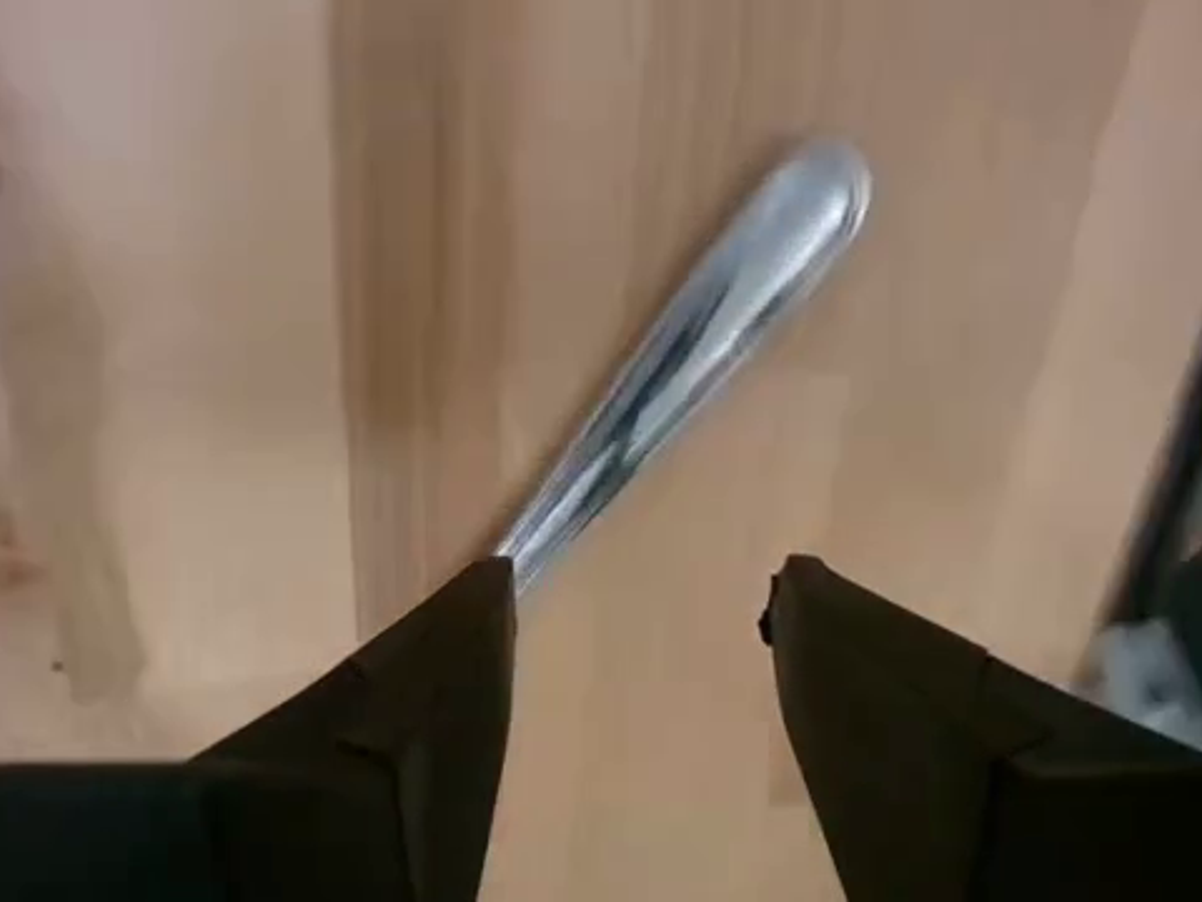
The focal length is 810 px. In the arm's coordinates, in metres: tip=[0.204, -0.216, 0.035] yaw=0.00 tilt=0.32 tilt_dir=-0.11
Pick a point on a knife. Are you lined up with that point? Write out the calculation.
Knife: at (682, 364)
Going straight down, the gripper lands at: (566, 494)
Offset right in the image ≈ 0.020 m
Offset up in the image ≈ 0.021 m
Image right, in the arm's axes = (cos(yaw), sin(yaw)) = (cos(0.00), sin(0.00)) = (1.000, 0.000)
Image up, in the arm's axes = (-sin(yaw), cos(yaw)) = (0.000, 1.000)
Move = offset right × image right + offset up × image up = 0.020 × (1.000, 0.000) + 0.021 × (0.000, 1.000) = (0.020, 0.021) m
Target = tip + move = (0.204, -0.216) + (0.020, 0.021) = (0.224, -0.195) m
Length of the move = √(0.020² + 0.021²) = 0.029 m
Lined up (within 0.02 m)? 0.029 ≥ 0.02, so no
